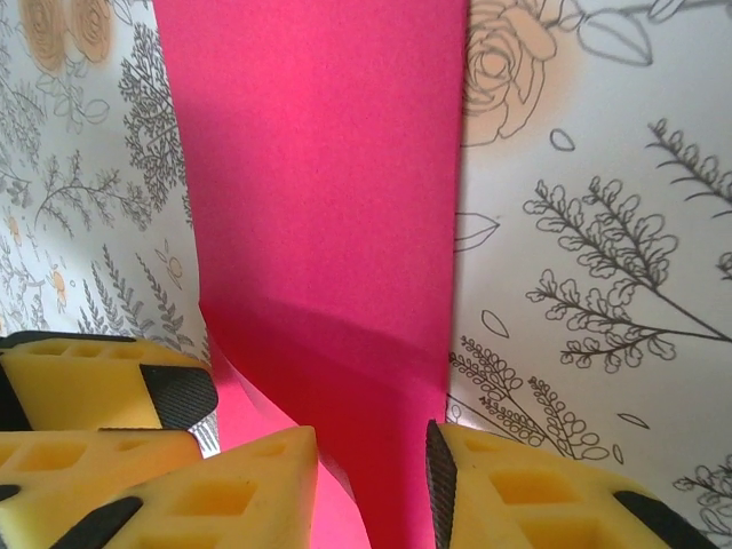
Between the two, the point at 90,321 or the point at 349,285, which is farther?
the point at 90,321

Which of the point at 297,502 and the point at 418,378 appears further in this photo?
the point at 418,378

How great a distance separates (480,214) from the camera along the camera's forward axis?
8.7 centimetres

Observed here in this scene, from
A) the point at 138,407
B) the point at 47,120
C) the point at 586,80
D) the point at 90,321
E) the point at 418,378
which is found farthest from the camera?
the point at 90,321

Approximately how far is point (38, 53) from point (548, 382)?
228 mm

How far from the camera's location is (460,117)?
8.4cm

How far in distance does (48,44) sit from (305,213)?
15.1cm

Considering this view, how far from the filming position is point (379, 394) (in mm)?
114

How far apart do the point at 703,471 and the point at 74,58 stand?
224 millimetres

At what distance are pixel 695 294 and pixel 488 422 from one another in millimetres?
48

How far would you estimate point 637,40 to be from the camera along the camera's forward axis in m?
0.07

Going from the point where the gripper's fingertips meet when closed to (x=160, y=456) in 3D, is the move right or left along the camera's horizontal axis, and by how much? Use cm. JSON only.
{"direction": "left", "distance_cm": 4.9}

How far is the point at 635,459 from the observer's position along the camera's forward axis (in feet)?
0.26

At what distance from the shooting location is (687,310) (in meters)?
0.07

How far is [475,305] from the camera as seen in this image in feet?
0.30

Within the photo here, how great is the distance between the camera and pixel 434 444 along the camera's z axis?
86 mm

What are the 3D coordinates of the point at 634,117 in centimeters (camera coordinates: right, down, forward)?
(4.1, -2.4, 6.8)

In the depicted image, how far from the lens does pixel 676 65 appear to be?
2.49 inches

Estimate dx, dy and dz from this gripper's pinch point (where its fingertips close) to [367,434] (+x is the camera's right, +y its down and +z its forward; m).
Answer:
(-0.002, 0.007, 0.027)

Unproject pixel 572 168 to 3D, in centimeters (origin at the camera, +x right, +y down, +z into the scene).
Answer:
(3.4, -1.8, 7.5)

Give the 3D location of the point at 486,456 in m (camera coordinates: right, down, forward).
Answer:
(0.019, 0.030, 0.074)

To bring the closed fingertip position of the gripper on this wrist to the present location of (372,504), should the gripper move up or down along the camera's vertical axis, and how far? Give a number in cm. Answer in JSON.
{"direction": "down", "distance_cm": 3.0}

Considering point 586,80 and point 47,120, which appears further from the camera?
point 47,120

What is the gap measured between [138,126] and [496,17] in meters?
0.13

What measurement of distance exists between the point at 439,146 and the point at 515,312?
0.04 meters

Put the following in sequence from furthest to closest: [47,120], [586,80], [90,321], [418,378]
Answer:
1. [90,321]
2. [47,120]
3. [418,378]
4. [586,80]

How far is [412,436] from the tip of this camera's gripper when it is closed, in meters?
0.02
